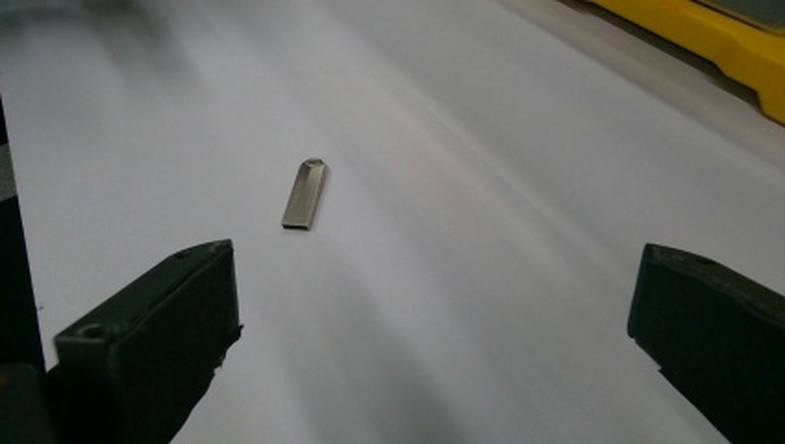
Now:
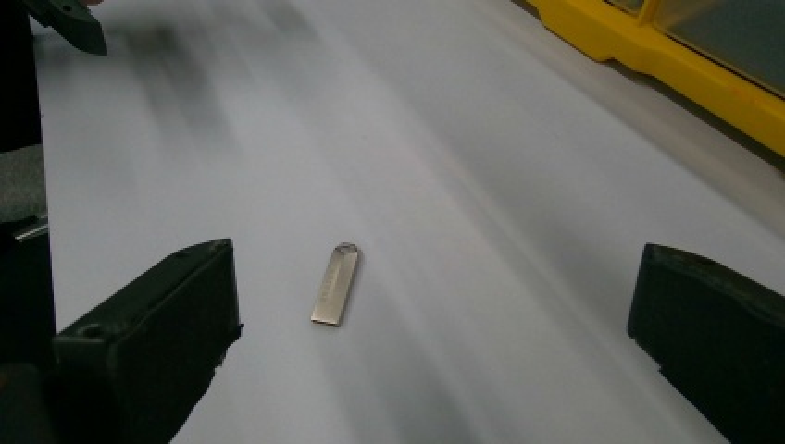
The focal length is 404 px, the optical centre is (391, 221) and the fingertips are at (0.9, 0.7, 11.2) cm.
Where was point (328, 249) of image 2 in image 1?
[296, 166]
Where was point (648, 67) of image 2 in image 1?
out of view
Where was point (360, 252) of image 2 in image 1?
[326, 166]
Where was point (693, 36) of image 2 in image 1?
out of view
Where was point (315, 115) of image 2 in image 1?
[277, 56]
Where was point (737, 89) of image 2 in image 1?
[665, 0]
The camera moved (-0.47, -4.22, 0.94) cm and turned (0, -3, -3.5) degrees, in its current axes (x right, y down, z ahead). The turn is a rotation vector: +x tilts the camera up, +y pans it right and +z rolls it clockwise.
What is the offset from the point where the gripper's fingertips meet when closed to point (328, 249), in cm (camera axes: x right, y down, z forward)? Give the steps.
In image 1: (296, 166)
Lens distortion: small
With the camera's turn undone = (296, 166) rotated by (0, 3, 3.5) degrees = (322, 162)
Shift in y = 162 − 249 = -87 px
Pixels from centre = 162 − 221 = -59 px
Depth = (focal length × move down − pixels from centre × move ahead) ÷ shift = (404 × (-4.22) − (-59) × 0.94) ÷ (-87) = (-1704.88 − (-55.46)) ÷ (-87) = -1649.42 ÷ (-87) = 19.0 cm
Right of the camera = (x − centre x) × depth ÷ focal length = (328 − 391) × 19.0 ÷ 404 = -3.0 cm
Down from the camera = (y − centre y) × depth ÷ focal length = (249 − 221) × 19.0 ÷ 404 = 1.3 cm
Offset = (right, down, depth) − fingertips = (-3.0, 1.3, 19.0) − (0.9, 0.7, 11.2) = (-3.9, 0.6, 7.8) cm
Would closing now pinch that exact spot? no
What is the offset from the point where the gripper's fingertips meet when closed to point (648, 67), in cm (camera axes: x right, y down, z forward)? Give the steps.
In image 1: out of view, so can't triangulate
Estimated depth ≈ 21.6 cm
Right of the camera ≈ 13.9 cm
Down from the camera ≈ -8.4 cm
Offset = (right, down, depth) − fingertips = (13.9, -8.4, 21.6) − (0.9, 0.7, 11.2) = (13.0, -9.1, 10.4) cm
Would closing now pinch that exact spot? no
